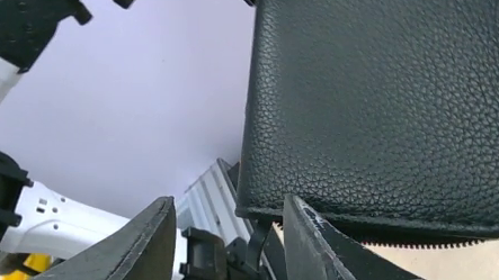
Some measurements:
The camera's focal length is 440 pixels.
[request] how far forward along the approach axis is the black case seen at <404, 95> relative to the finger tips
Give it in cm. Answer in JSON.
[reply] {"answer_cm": 2.2}
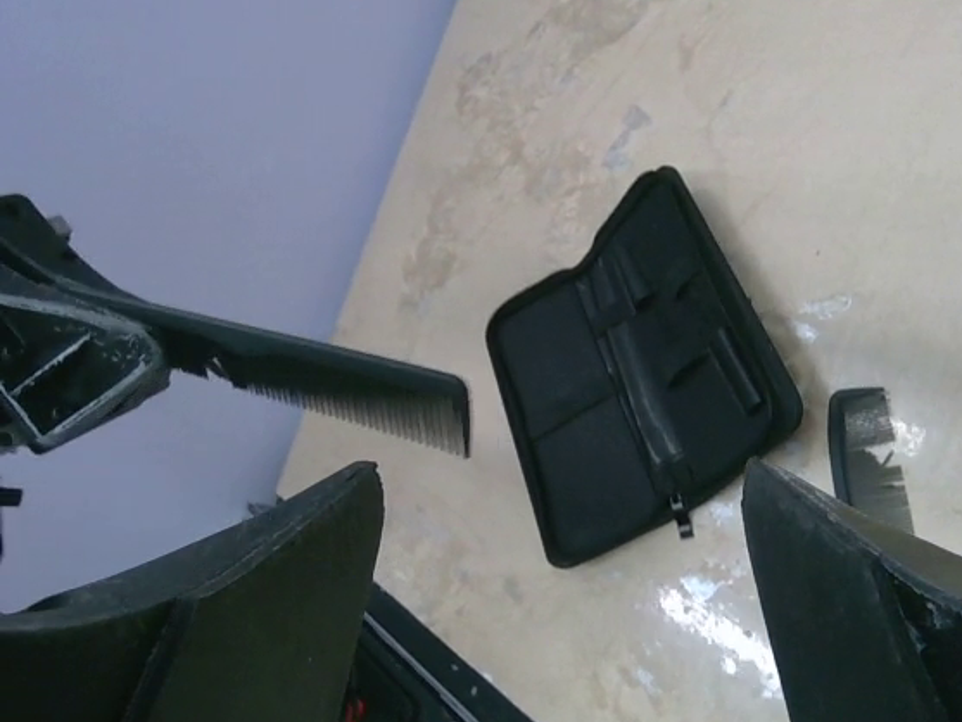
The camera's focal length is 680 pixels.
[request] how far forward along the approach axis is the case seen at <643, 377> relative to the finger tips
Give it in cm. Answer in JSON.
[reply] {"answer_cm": 23.0}
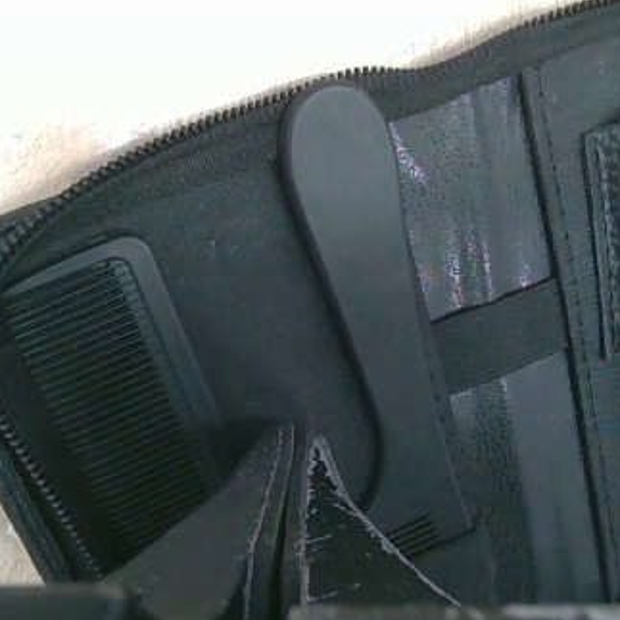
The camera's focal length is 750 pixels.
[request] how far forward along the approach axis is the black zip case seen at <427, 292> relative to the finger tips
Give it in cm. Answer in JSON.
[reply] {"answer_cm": 3.0}
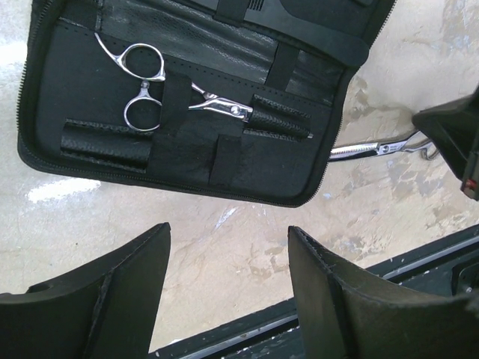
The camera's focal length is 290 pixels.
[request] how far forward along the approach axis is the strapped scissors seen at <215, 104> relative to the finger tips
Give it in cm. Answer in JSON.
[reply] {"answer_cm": 9.8}
